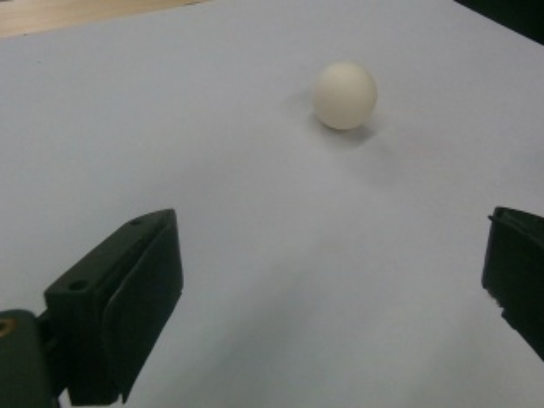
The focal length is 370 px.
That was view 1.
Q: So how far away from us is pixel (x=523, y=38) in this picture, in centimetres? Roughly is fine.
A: About 37 cm from the camera.
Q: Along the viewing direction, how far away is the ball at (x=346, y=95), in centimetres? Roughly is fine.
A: Close to 21 cm.
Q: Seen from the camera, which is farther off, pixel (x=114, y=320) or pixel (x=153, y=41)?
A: Looks like pixel (x=153, y=41).
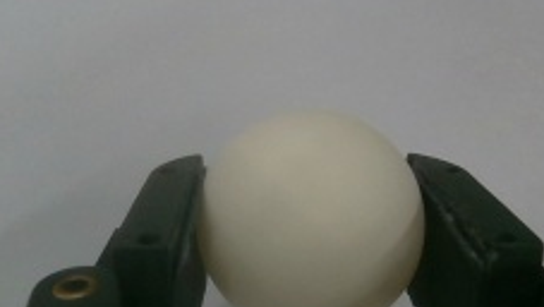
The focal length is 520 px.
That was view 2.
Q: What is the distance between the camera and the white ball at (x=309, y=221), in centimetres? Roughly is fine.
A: I'd say 7 cm.
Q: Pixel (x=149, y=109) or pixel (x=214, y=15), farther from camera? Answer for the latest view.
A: Pixel (x=214, y=15) is further.
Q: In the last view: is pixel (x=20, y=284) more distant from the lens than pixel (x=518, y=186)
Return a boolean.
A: False
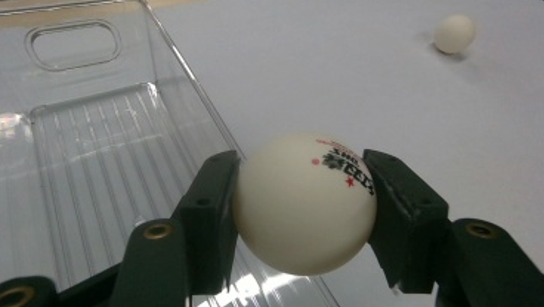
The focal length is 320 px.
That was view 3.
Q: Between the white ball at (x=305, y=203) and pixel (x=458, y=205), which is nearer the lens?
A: The nearer one is the white ball at (x=305, y=203).
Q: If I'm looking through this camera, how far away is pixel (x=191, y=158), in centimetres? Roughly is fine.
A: Roughly 23 cm.
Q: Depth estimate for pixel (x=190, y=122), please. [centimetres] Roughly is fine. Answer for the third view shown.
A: 25 cm or so.
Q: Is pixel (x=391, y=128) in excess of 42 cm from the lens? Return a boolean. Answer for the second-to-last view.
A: False
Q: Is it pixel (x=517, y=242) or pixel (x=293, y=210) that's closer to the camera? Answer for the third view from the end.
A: Pixel (x=517, y=242), it seems.
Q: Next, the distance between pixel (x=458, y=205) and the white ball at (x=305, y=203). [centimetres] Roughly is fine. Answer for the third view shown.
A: I'd say 21 cm.
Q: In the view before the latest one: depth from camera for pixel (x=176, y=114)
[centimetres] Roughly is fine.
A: Around 17 cm.
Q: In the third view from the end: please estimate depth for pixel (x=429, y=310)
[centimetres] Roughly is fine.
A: I'd say 16 cm.
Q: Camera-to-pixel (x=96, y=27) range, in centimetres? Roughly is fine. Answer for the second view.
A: 19 cm, roughly.
